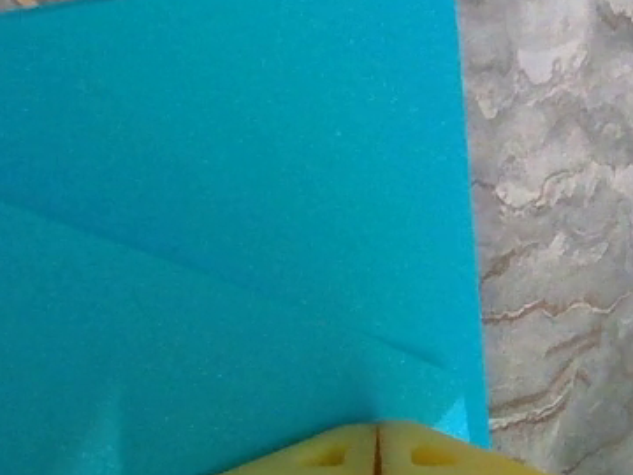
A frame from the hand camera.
Operator: Report the depth value at the point at (310, 36).
a: 5.0 inches
b: 8.5 inches
c: 2.9 inches
d: 14.7 inches
Robot: c: 2.9 inches
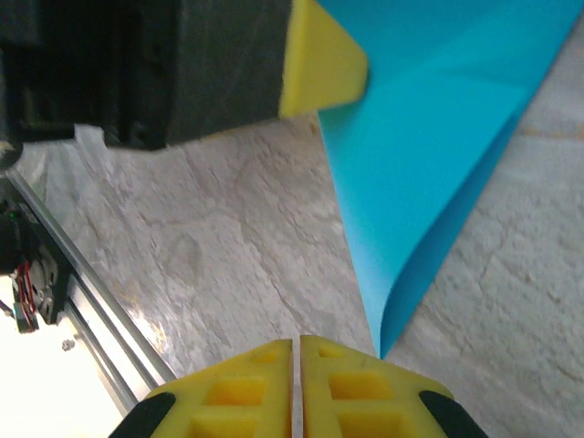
Operator: Report the depth value at the point at (493, 24).
a: 4.0 inches
b: 2.3 inches
Robot: a: 4.0 inches
